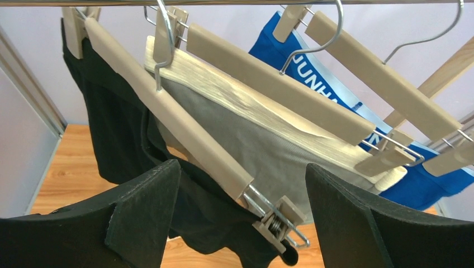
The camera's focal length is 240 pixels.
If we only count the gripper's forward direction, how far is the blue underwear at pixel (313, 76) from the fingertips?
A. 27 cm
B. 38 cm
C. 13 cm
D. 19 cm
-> D. 19 cm
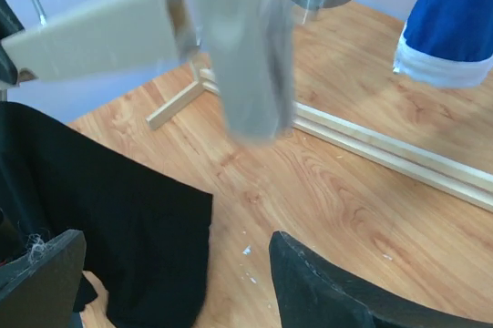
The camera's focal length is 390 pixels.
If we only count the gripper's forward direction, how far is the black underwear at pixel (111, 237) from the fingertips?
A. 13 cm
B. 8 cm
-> A. 13 cm
